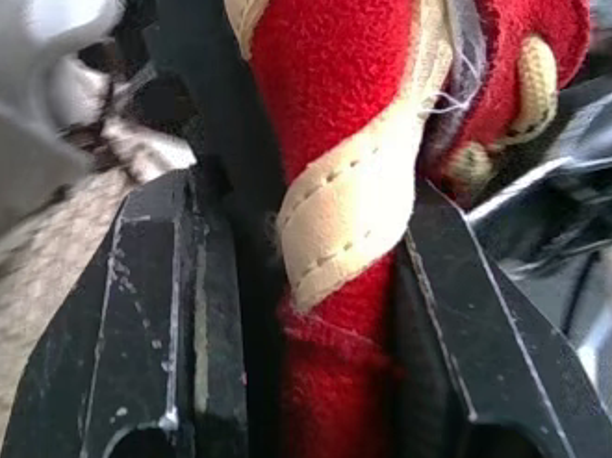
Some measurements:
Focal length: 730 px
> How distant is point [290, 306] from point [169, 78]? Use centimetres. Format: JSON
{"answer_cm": 3.0}
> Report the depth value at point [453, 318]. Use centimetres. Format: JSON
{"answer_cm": 6.6}
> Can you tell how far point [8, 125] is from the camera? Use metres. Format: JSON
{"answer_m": 0.168}
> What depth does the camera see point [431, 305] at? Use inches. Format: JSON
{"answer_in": 2.6}
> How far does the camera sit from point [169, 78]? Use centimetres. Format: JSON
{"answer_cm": 8.2}
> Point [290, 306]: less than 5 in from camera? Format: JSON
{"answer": true}
